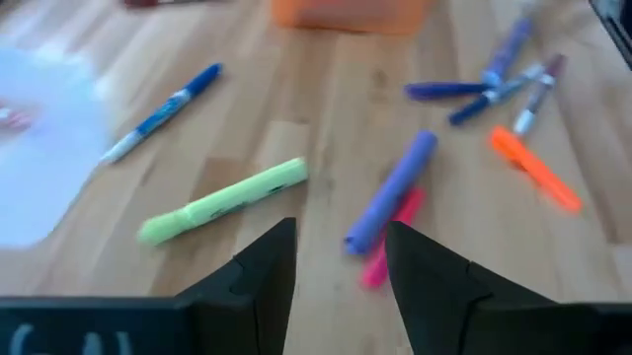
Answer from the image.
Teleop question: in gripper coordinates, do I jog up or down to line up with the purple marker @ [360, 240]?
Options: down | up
down
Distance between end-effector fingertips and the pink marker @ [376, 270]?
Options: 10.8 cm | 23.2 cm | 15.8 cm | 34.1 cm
10.8 cm
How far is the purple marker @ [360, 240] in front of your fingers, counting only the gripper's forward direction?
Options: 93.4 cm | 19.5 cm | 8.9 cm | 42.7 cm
8.9 cm
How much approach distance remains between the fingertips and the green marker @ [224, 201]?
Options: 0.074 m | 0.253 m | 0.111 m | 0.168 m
0.111 m
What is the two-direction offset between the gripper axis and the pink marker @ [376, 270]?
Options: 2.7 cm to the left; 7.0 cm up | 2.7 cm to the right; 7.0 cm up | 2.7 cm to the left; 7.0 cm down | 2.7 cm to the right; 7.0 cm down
2.7 cm to the right; 7.0 cm down
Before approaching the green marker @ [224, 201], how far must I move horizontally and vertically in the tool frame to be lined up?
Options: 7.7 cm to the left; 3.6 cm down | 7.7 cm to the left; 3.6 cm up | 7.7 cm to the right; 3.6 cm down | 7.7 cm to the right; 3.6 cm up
7.7 cm to the left; 3.6 cm down
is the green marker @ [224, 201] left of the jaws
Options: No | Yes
Yes
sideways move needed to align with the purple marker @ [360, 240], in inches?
0.7 in to the right
